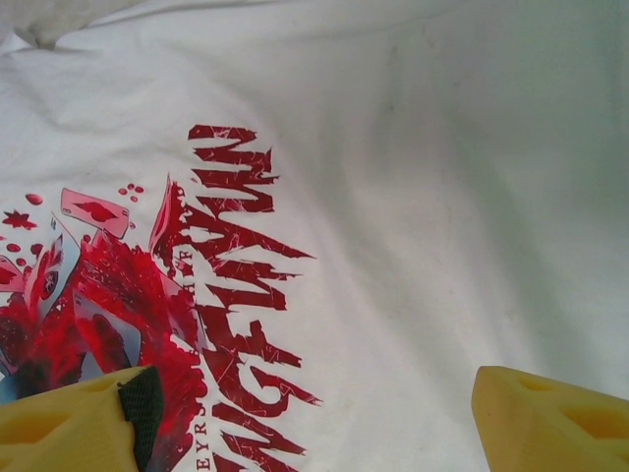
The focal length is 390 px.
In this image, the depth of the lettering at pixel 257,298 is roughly 20.5 centimetres.
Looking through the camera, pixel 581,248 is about 14.9 centimetres away.
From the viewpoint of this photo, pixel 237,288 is 21.1 centimetres away.
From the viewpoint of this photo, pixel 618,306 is 14.3 centimetres away.
